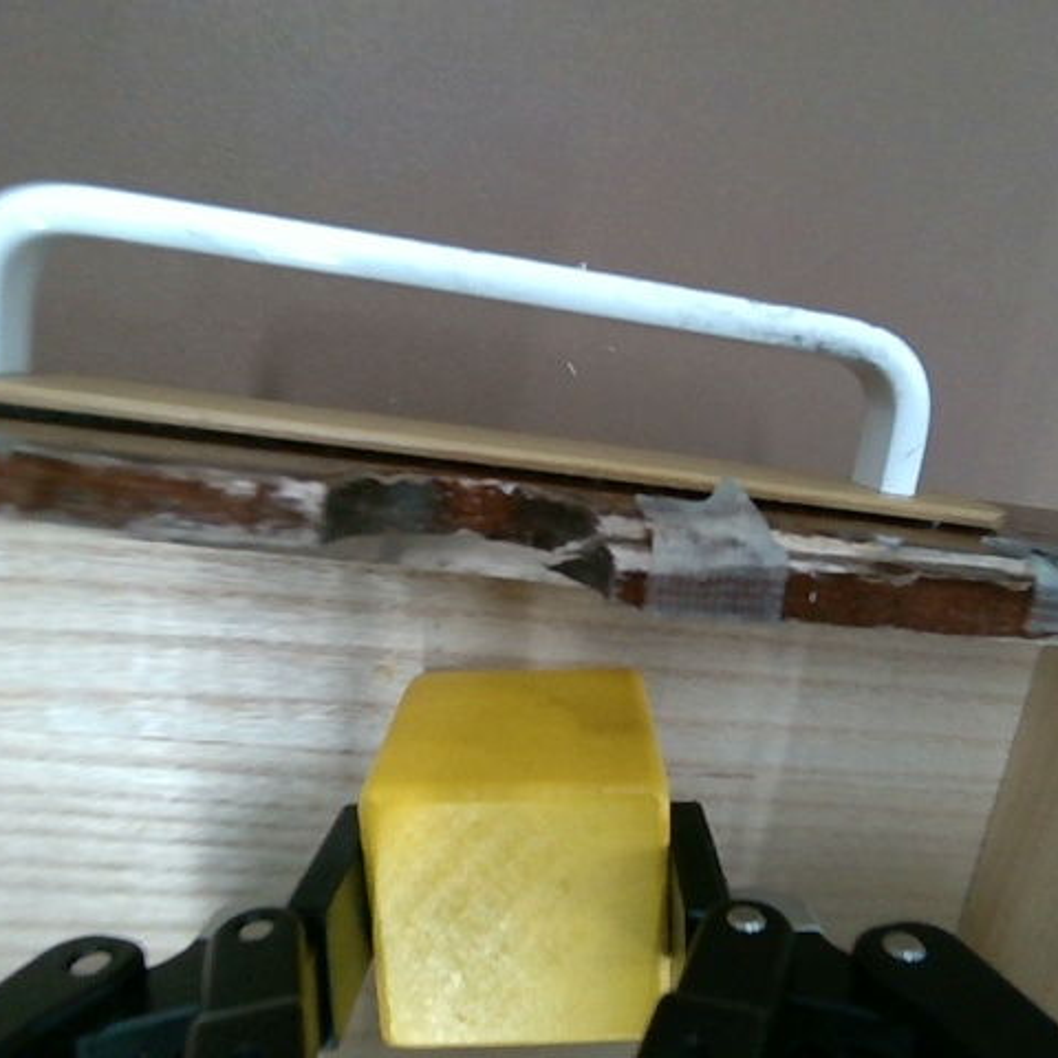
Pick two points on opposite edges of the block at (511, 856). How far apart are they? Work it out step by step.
Physical size ~ 4.7 cm
Edges: (365, 860), (669, 853)
Apparent size = sqrt((669 - 365)**2 + (860 - 853)**2) = 304 px
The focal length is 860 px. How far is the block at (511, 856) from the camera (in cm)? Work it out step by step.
Depth = focal length * physical size / apparent size = 860 * 4.7 / 304 = 13.3 cm
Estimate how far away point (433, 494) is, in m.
0.122
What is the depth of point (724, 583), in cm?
11.8
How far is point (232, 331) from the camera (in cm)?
26.2
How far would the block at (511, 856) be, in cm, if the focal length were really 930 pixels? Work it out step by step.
Depth = focal length * physical size / apparent size = 930 * 4.7 / 304 = 14.4 cm
